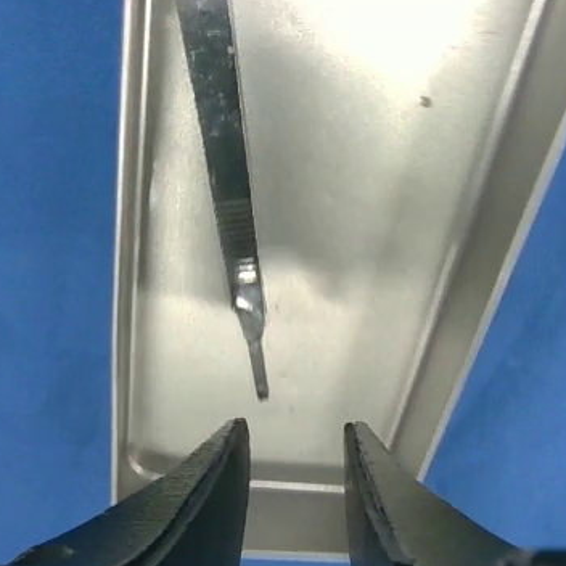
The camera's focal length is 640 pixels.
The separation between the fingertips and the small pale metal tray at (414, 94) measures 3 inches.
Relative to the end effector, the thin metal instrument at (203, 7) falls on the left.
